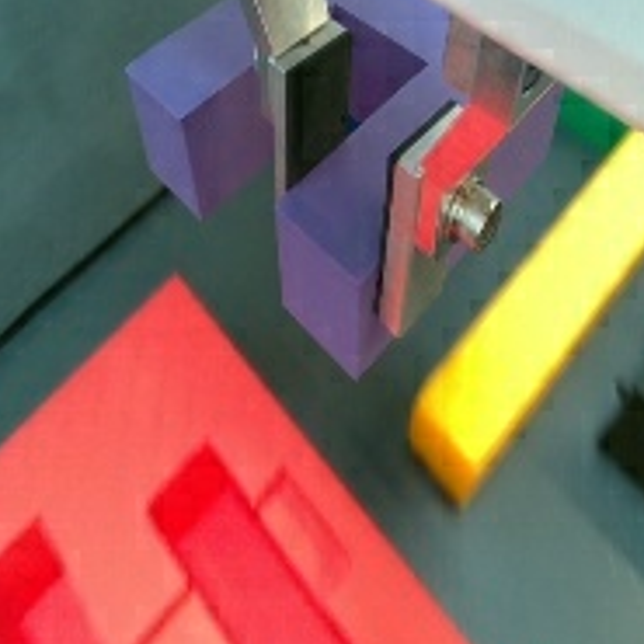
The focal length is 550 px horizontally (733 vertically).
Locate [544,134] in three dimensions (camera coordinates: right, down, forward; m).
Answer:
(0.079, -0.050, 0.194)

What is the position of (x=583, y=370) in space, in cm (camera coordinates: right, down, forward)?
(14.4, 2.0, 29.8)

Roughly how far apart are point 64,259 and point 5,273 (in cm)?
3.3

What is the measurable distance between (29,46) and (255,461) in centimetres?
23.3

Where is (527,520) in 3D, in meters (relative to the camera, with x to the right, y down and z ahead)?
(0.102, 0.074, 0.266)

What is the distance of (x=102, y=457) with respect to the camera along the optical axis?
0.233 m

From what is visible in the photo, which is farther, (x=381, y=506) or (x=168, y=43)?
(x=381, y=506)

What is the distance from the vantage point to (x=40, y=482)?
0.230 meters

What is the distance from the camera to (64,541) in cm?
21.8

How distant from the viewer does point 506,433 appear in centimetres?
25.4

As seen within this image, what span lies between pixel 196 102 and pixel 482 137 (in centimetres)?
9.9

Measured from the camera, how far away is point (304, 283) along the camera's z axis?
0.159 m

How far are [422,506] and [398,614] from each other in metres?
0.075

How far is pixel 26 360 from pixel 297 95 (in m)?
0.249

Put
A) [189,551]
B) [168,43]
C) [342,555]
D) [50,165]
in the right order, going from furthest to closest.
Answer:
1. [50,165]
2. [189,551]
3. [342,555]
4. [168,43]

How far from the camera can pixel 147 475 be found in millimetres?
228

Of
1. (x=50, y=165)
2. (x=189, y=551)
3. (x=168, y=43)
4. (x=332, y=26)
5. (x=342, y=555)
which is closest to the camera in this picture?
(x=332, y=26)

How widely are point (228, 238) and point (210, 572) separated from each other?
161 millimetres

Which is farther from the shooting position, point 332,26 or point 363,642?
point 363,642

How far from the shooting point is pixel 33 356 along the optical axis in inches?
12.64

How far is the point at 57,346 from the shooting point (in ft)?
1.059

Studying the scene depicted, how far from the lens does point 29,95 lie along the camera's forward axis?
1.048 ft

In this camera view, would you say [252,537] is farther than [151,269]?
No
